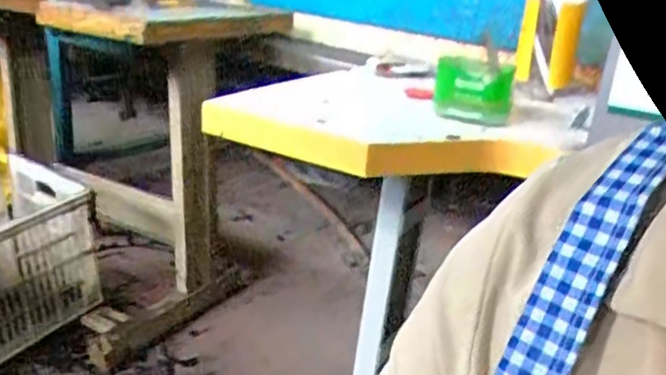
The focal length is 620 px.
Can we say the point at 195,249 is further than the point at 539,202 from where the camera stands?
Yes

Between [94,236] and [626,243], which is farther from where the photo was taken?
[94,236]

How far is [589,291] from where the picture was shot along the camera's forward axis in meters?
0.226

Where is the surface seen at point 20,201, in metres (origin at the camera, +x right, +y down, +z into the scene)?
(-0.870, 0.038, 1.730)

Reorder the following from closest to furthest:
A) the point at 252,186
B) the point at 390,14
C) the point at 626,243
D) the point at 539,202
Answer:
the point at 626,243
the point at 539,202
the point at 390,14
the point at 252,186

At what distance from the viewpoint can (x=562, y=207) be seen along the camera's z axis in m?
0.263

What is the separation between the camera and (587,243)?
233mm

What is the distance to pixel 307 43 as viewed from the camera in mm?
1385

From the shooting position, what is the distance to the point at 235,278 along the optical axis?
1.758 meters

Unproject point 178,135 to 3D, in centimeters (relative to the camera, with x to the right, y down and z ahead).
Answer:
(-32.6, -11.0, 130.3)

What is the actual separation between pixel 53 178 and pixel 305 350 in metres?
0.786

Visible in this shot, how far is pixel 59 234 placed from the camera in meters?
1.409

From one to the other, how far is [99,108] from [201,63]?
1354 mm

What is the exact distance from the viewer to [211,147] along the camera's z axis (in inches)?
58.79

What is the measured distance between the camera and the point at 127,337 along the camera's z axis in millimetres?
1455

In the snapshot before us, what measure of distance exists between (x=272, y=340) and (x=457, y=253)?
1320 millimetres

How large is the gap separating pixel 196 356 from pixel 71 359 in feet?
0.906

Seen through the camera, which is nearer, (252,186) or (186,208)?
(186,208)

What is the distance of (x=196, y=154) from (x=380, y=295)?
0.626 m

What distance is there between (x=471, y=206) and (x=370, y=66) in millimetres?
307

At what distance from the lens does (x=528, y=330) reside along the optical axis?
23.6 cm

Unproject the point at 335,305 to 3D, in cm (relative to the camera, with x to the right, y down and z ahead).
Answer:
(0.6, 32.6, 171.6)

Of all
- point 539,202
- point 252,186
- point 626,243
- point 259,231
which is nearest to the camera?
point 626,243
